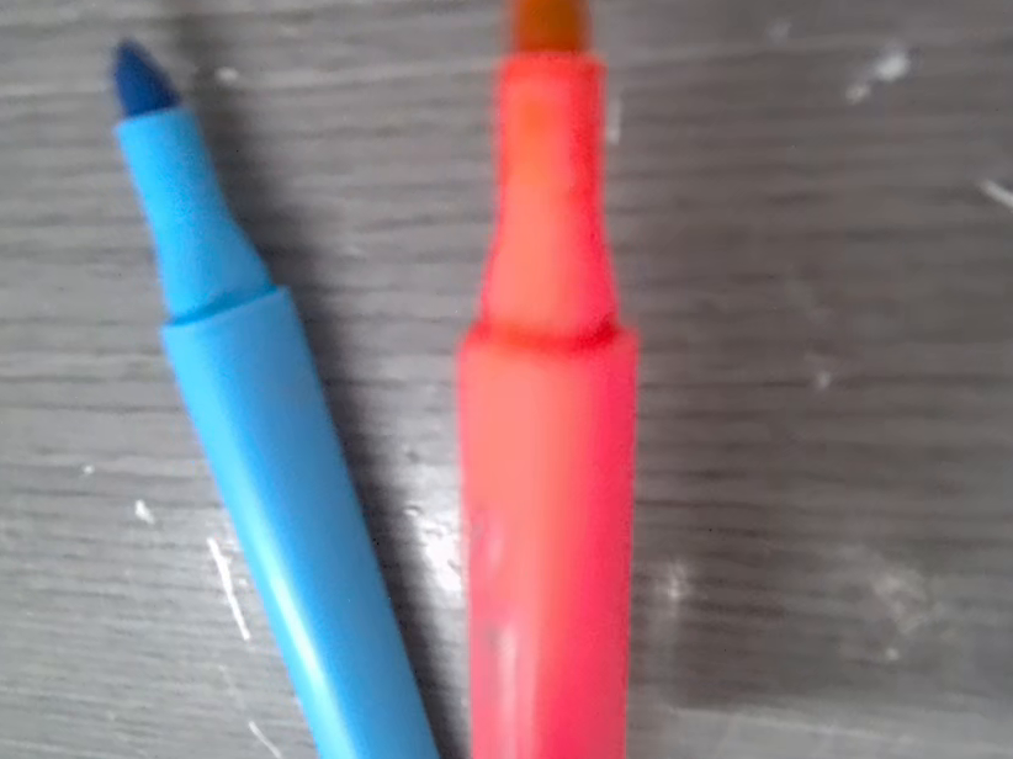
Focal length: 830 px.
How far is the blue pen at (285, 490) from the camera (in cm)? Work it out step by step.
Real size ≈ 1.5 cm
Opposite edges: (228, 509), (346, 470)
Apparent size = √((346 − 228)² + (509 − 470)²) = 124 px
Distance from the camera = focal length × real size ÷ apparent size = 830 × 1.5 ÷ 124 = 10.0 cm
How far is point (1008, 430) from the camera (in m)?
0.089
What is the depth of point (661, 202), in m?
0.087
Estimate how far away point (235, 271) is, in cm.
9.3
